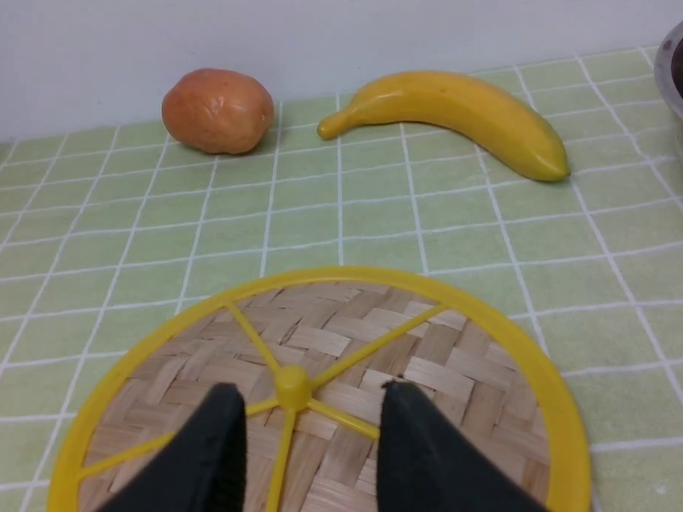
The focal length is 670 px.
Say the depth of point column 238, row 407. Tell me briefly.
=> That's 10.3 cm.
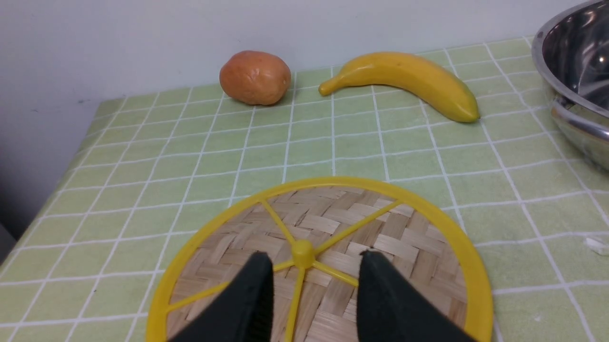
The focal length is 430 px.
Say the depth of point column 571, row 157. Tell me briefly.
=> That's 32.9 cm.
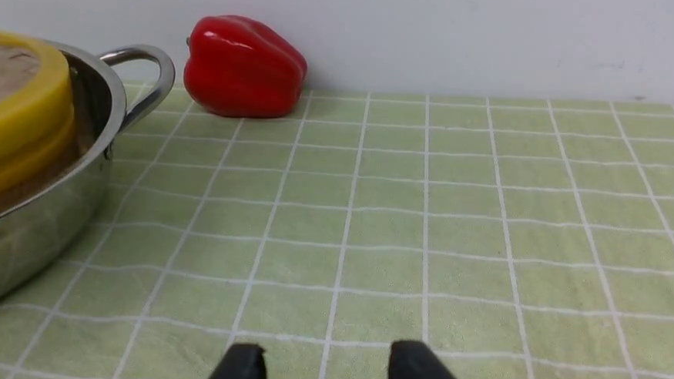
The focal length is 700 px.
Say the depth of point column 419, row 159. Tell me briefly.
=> That's 44.8 cm.
